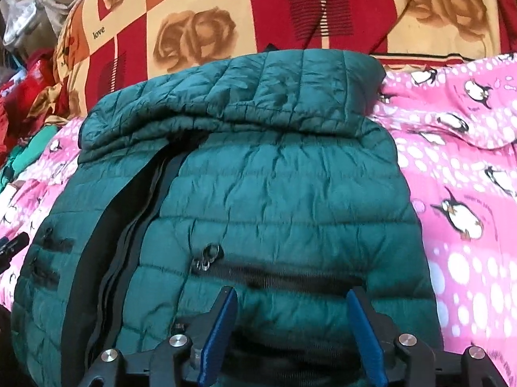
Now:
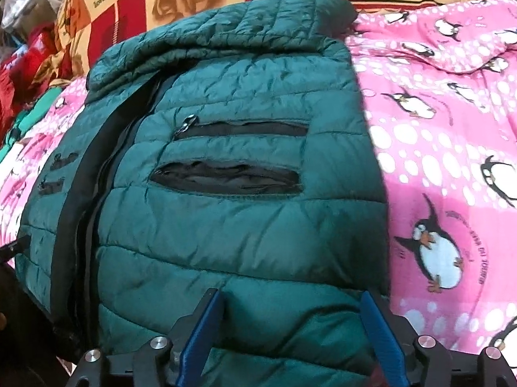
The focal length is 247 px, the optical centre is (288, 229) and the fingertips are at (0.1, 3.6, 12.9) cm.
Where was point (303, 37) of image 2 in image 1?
[339, 119]
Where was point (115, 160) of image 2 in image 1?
[120, 279]
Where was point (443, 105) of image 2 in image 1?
[488, 210]
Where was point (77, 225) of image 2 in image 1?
[87, 349]
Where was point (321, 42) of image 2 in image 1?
[360, 126]
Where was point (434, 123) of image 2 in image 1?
[483, 243]
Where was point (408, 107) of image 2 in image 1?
[458, 224]
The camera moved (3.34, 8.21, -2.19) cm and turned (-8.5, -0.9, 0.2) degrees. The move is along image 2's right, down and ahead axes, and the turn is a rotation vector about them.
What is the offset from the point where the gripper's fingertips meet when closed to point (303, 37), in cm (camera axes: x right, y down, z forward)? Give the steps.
Same point in image 1: (339, 119)
Lens distortion: large, but it mostly cancels out here
With the camera's turn undone = (339, 119) rotated by (8.5, 0.9, -0.2) degrees = (347, 71)
Disparity in x = 347 - 303 = 44 px
Pixels from centre = 347 - 288 = 59 px
Depth = (focal length × move right - pixels from centre × move ahead) / disparity = (247 × 3.34 - 59 × (-2.19)) / 44 = (824.98 - (-129.21)) / 44 = 954.19 / 44 = 21.7 cm
Right of the camera ≈ 1.8 cm
Down from the camera ≈ -21.8 cm
From the fingertips = (right, down, depth) - fingertips = (1.8, -21.8, 21.7) - (0.1, 3.6, 12.9) = (1.7, -25.4, 8.8) cm
Between the fingers? no
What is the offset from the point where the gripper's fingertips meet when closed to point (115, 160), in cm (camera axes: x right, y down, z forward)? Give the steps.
Same point in image 1: (120, 279)
Lens distortion: too large to triangulate
Depth ≈ 17.8 cm
Right of the camera ≈ -15.7 cm
Down from the camera ≈ -6.3 cm
From the fingertips = (right, down, depth) - fingertips = (-15.7, -6.3, 17.8) - (0.1, 3.6, 12.9) = (-15.8, -9.9, 4.9) cm
Between the fingers? no
